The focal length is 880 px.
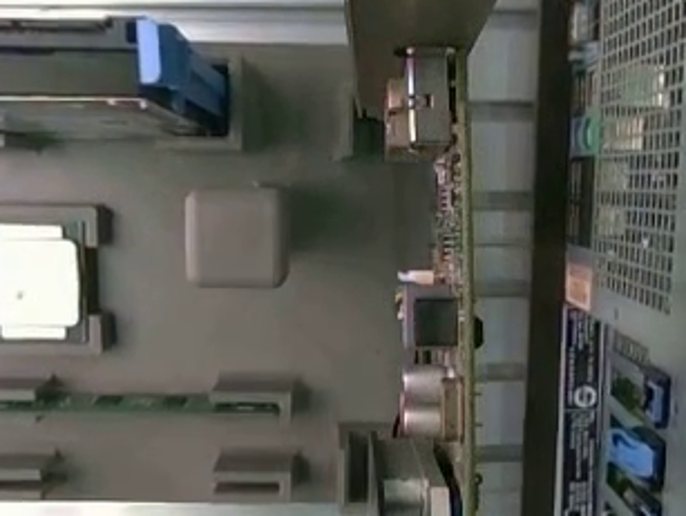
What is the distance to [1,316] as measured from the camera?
1.261 ft

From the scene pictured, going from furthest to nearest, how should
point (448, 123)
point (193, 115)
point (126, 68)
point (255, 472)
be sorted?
point (255, 472) > point (193, 115) > point (126, 68) > point (448, 123)

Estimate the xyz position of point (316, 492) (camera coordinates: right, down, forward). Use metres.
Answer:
(-0.012, 0.109, 0.401)

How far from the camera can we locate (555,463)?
1.297ft

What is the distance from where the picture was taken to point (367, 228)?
396 millimetres

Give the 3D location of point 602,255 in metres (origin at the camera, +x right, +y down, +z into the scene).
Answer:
(0.099, -0.001, 0.335)

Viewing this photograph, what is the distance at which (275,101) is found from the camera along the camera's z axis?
1.288 feet

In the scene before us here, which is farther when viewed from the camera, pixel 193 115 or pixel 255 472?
pixel 255 472

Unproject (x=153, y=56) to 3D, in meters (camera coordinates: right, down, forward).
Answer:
(-0.049, -0.052, 0.234)

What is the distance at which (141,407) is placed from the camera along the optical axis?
1.263 feet

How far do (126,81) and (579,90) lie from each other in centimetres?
20.2

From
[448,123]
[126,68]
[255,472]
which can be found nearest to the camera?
[448,123]

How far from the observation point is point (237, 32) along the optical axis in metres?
0.396

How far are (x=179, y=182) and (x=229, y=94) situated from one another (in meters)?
0.056

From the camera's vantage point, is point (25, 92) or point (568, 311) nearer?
point (25, 92)

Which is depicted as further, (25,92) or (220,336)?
(220,336)

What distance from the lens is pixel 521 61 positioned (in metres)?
0.394

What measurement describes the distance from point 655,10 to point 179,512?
0.296 meters

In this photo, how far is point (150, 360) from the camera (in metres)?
0.401

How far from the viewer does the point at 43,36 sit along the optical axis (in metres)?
0.245

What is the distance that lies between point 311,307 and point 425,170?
0.079 m

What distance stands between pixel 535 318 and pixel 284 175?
0.421ft

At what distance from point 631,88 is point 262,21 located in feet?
0.551
